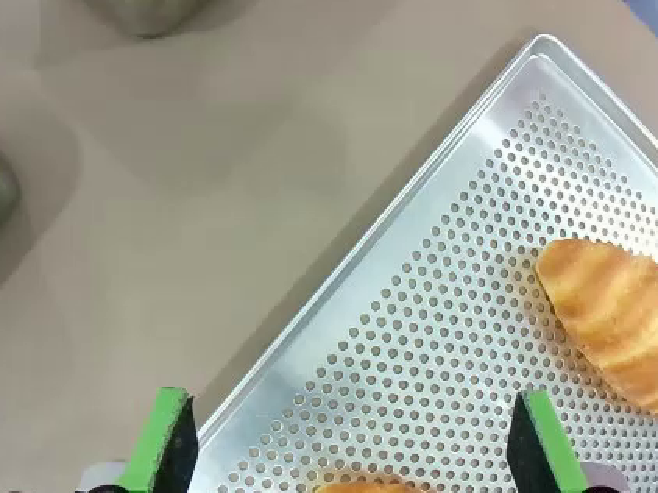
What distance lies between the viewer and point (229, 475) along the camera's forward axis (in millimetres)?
245

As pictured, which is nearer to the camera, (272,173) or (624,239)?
(272,173)

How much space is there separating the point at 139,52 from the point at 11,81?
7.1 centimetres

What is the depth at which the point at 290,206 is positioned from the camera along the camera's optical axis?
0.268 meters

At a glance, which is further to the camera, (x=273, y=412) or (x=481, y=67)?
(x=481, y=67)

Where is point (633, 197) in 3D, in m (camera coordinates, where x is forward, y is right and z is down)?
(0.300, 0.181, -0.029)

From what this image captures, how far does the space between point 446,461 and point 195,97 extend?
0.717 feet

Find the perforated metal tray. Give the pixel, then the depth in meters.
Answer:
(481, 303), 0.276 meters

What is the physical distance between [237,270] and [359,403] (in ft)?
0.277

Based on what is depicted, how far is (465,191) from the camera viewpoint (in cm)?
28.2

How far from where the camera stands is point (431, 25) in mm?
294

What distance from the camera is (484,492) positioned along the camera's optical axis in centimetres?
26.4

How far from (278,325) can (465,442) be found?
0.361ft

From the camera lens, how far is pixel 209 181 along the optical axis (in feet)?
0.865

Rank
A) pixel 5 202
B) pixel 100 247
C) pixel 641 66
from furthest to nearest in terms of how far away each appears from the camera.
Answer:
pixel 641 66 → pixel 100 247 → pixel 5 202

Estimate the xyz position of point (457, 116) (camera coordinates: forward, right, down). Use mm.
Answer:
(289, 68, -69)

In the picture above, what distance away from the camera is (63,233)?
0.249 m

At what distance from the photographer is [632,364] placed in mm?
245
